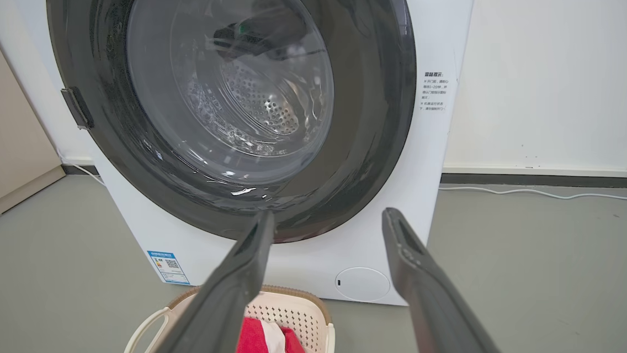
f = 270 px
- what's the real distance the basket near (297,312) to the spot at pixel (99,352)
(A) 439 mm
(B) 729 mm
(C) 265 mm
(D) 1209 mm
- A
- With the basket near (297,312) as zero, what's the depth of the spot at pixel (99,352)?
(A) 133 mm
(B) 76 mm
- B
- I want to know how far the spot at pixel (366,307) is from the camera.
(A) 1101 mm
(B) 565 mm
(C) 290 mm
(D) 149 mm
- B
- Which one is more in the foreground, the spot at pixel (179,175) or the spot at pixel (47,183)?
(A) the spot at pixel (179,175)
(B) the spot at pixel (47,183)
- A
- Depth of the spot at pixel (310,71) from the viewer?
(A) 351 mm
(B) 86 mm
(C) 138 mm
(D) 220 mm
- A
